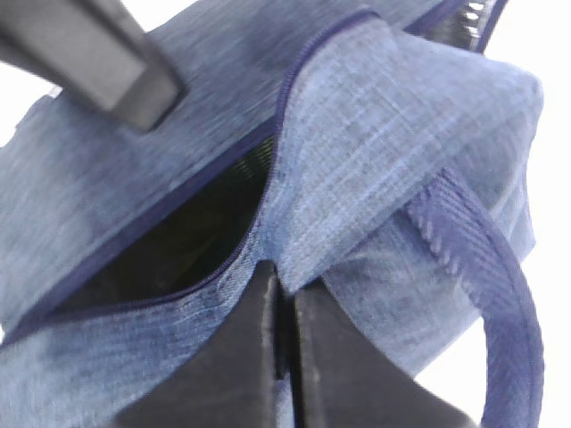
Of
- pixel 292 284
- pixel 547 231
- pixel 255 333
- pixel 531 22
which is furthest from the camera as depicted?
pixel 531 22

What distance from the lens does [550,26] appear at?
408 millimetres

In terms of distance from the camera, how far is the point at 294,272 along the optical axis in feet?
0.343

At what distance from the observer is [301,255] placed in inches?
4.19

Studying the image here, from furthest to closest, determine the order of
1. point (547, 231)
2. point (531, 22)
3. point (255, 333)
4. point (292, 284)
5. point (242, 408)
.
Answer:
point (531, 22) > point (547, 231) > point (292, 284) > point (255, 333) > point (242, 408)

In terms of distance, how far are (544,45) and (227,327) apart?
16.85 inches

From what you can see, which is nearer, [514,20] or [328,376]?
[328,376]

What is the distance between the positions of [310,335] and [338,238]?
0.030 m

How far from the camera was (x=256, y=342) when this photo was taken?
0.078 metres

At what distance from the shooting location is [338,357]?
7.4 centimetres

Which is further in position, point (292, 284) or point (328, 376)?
point (292, 284)

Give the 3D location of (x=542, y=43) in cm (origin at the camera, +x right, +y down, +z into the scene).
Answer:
(23.1, -14.0, 39.9)

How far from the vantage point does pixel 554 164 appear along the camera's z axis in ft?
1.088

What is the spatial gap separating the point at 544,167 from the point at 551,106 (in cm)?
6.3

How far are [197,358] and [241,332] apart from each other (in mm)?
11

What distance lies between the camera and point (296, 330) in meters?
0.087

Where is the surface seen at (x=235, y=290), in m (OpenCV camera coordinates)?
(-0.016, 0.027, 0.130)

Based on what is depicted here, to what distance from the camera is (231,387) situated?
6.5cm

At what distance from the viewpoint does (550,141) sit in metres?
0.343

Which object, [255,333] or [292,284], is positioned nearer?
[255,333]

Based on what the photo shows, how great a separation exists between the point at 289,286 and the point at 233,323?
0.83 inches

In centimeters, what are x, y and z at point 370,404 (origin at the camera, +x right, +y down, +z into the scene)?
(1.1, 2.8, 6.0)
